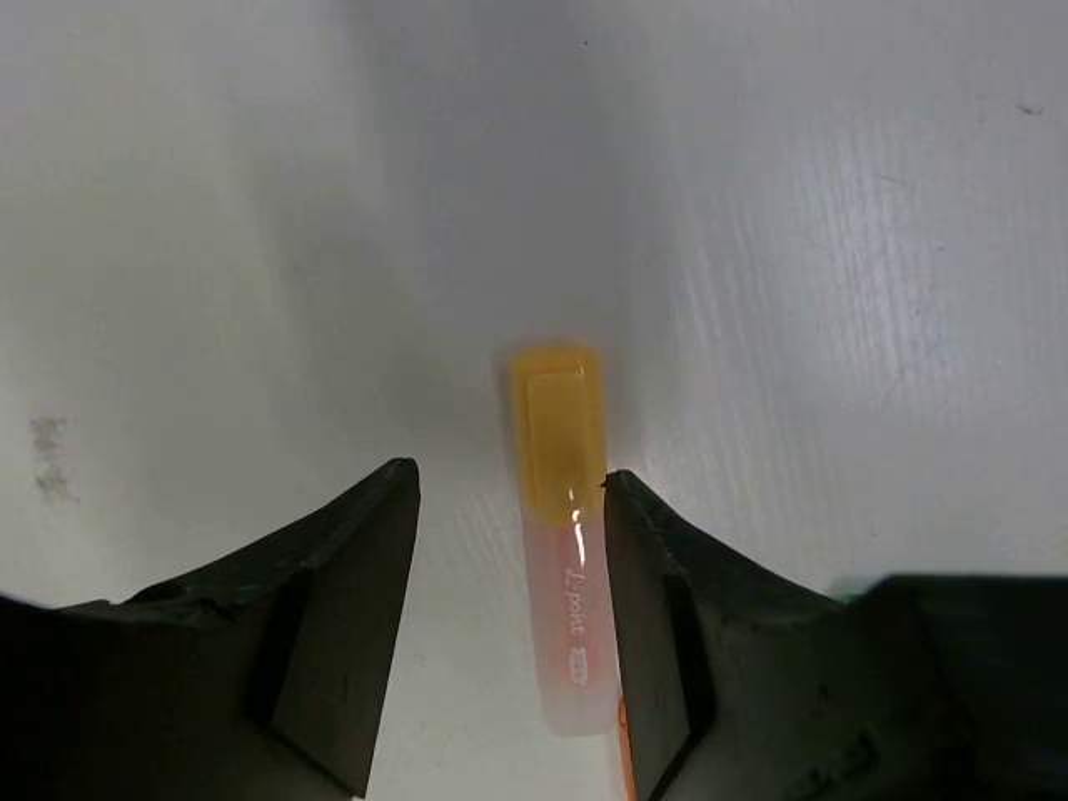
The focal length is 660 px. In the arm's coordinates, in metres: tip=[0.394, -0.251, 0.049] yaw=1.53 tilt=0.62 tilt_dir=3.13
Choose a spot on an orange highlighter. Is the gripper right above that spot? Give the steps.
Orange highlighter: pixel (558, 396)
Where the gripper would land: (514, 444)
Gap right in the picture ≈ 0.011 m
Gap up in the picture ≈ 0.014 m
Picture right, in the arm's axes = (cos(yaw), sin(yaw)) = (cos(1.53), sin(1.53)) = (0.041, 0.999)
Picture up, in the arm's axes = (-sin(yaw), cos(yaw)) = (-0.999, 0.041)
Move = gap right · picture right + gap up · picture up = 0.011 · (0.041, 0.999) + 0.014 · (-0.999, 0.041) = (-0.014, 0.012) m
Goal = tip + move = (0.394, -0.251) + (-0.014, 0.012) = (0.380, -0.239) m
Distance to move = √((-0.014)² + 0.012²) = 0.018 m
Lined up (within 0.02 m)? 0.018 < 0.02, so yes
